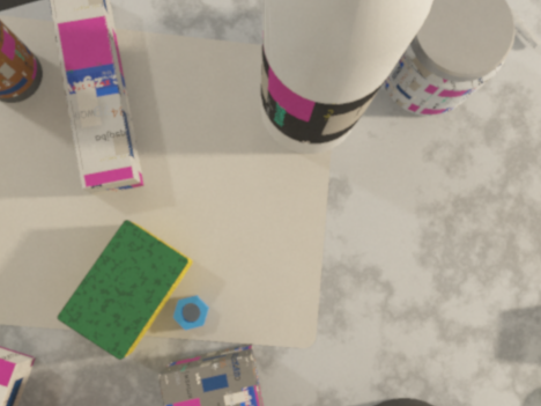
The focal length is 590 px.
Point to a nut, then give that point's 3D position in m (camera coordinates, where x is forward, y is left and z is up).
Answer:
[180,317], at (0.491, 0.074, -0.095)

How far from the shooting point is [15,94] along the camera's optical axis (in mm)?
506

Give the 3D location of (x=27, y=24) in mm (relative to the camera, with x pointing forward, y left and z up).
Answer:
(532, 214, 157)

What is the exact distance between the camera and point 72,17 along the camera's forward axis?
493 millimetres

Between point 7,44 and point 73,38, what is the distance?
5.5 centimetres

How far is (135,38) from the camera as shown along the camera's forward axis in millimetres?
533

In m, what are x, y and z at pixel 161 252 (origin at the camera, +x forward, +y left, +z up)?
(0.472, 0.087, -0.040)

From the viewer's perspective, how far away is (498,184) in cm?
52.7

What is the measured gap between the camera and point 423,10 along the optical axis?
292mm

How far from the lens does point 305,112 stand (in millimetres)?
400

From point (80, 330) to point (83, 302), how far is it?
0.84 inches

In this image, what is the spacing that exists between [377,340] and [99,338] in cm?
23.0

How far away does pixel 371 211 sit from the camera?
0.521 metres

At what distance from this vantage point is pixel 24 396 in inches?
19.49

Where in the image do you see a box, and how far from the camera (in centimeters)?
[95, 88], 48.7 centimeters
